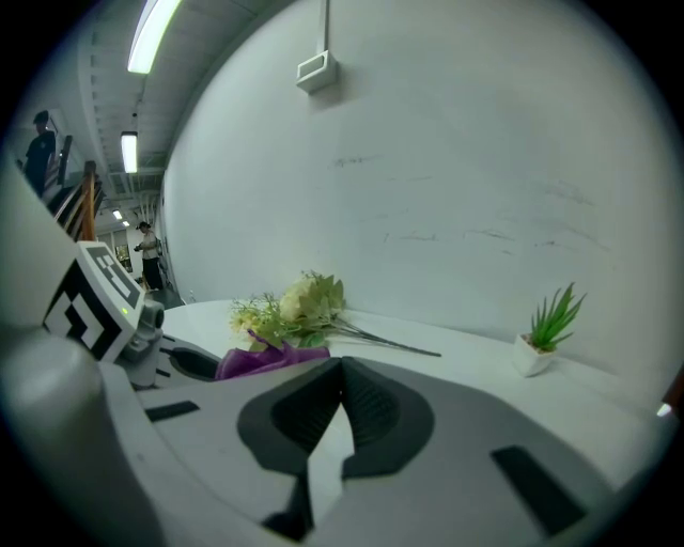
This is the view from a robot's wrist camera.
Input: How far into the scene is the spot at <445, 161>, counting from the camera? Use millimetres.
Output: It's 201 millimetres away.
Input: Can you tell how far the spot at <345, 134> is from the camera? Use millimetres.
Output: Approximately 261 millimetres.
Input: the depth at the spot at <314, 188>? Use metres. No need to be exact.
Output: 0.33 metres from the camera.
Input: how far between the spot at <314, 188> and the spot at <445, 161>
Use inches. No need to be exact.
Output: The distance is about 10 inches.
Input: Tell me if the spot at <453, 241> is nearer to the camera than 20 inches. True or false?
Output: True
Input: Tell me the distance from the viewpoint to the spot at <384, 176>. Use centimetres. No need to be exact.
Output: Approximately 26 centimetres.
